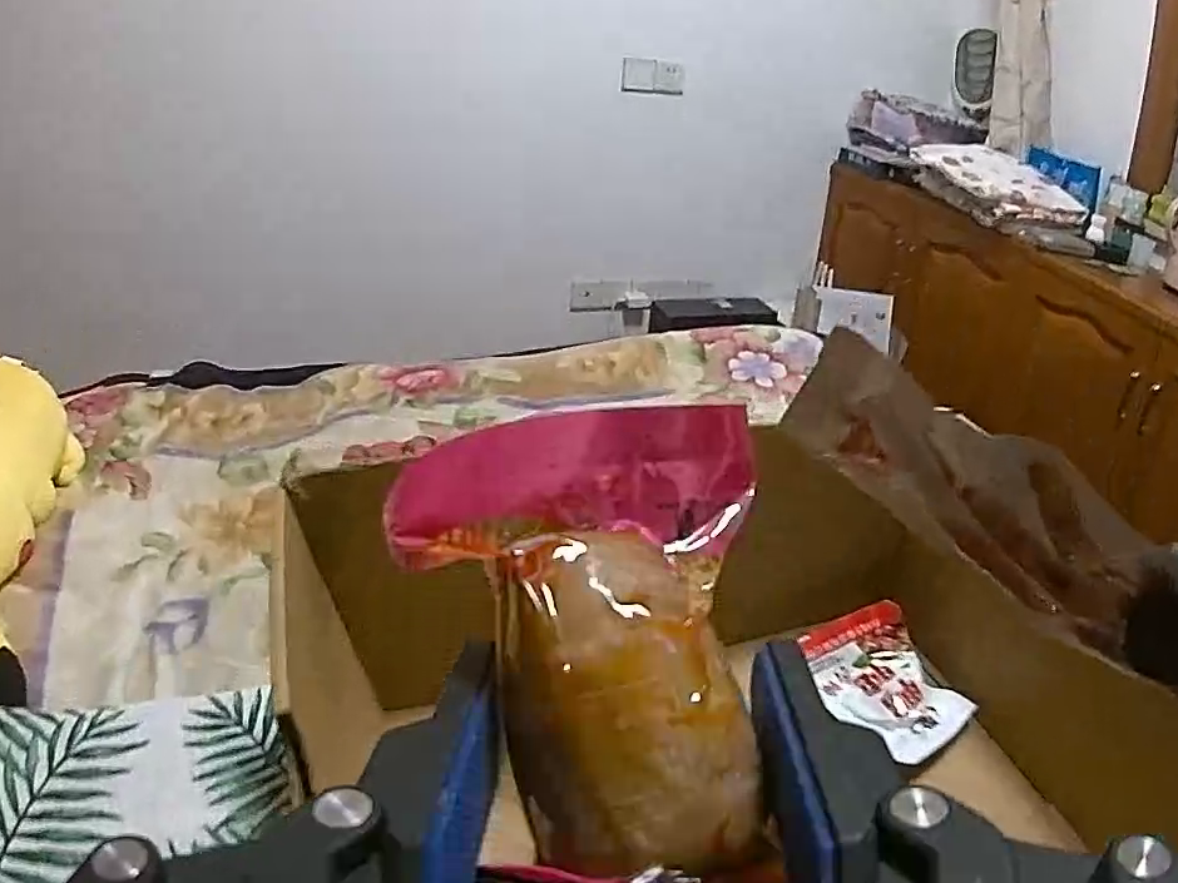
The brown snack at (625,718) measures 3.2 cm across.
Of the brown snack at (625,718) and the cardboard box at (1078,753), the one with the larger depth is the cardboard box.
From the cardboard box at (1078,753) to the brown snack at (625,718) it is 29.3 cm.
